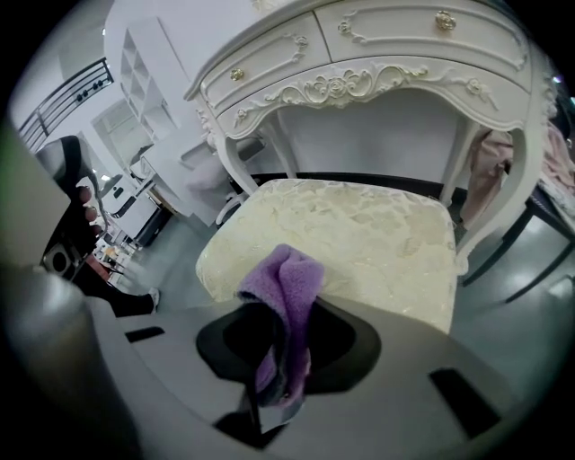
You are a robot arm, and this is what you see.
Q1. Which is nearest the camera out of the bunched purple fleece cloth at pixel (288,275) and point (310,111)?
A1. the bunched purple fleece cloth at pixel (288,275)

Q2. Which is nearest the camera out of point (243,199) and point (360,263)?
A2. point (360,263)

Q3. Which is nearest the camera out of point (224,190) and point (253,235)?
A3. point (253,235)

